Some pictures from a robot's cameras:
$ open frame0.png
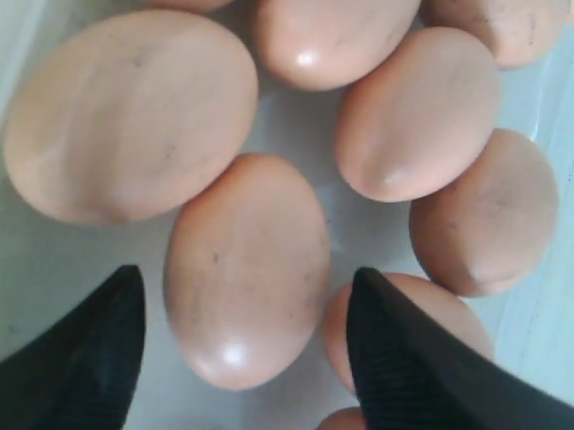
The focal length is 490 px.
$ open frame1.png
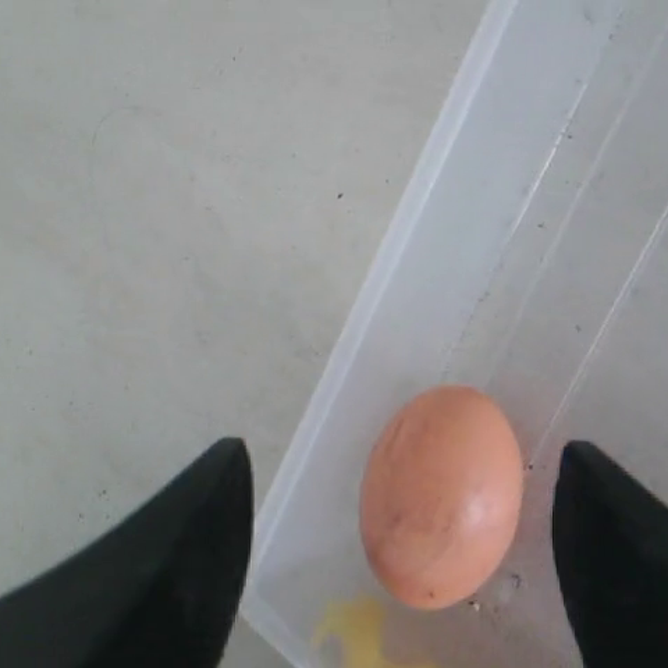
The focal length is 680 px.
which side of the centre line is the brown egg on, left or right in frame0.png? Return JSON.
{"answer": "left"}

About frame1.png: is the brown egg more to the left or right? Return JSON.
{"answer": "right"}

